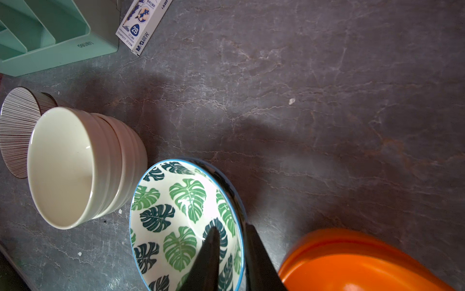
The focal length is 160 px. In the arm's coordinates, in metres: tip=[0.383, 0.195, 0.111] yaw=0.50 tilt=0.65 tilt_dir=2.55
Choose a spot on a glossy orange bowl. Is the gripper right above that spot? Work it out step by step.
Glossy orange bowl: at (338, 259)
Going straight down, the gripper lands at: (240, 222)
Error right in the picture ~ 0.061 m
Error up in the picture ~ -0.014 m
Picture right, in the arm's axes = (cos(yaw), sin(yaw)) = (cos(0.50), sin(0.50)) = (0.878, 0.479)
Picture up, in the arm's axes = (-sin(yaw), cos(yaw)) = (-0.479, 0.878)
Move = error right * picture right + error up * picture up = 0.061 * (0.878, 0.479) + (-0.014) * (-0.479, 0.878) = (0.060, 0.017) m
Target = tip + move = (0.383, 0.195) + (0.060, 0.017) = (0.443, 0.212) m
Distance to move = sqrt(0.060**2 + 0.017**2) = 0.062 m
Lined up (within 0.02 m)? 0.062 >= 0.02, so no
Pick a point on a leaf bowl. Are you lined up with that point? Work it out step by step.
Leaf bowl: at (181, 203)
Going straight down, the gripper lands at: (240, 222)
Error right in the picture ~ -0.083 m
Error up in the picture ~ -0.005 m, after correcting for the viewing angle (in raw pixels, the point is above the landing spot)
Picture right, in the arm's axes = (cos(yaw), sin(yaw)) = (cos(0.50), sin(0.50)) = (0.878, 0.479)
Picture up, in the arm's axes = (-sin(yaw), cos(yaw)) = (-0.479, 0.878)
Move = error right * picture right + error up * picture up = -0.083 * (0.878, 0.479) + (-0.005) * (-0.479, 0.878) = (-0.070, -0.044) m
Target = tip + move = (0.383, 0.195) + (-0.070, -0.044) = (0.313, 0.151) m
Distance to move = sqrt((-0.070)**2 + (-0.044)**2) = 0.083 m
Lined up (within 0.02 m)? 0.083 >= 0.02, so no
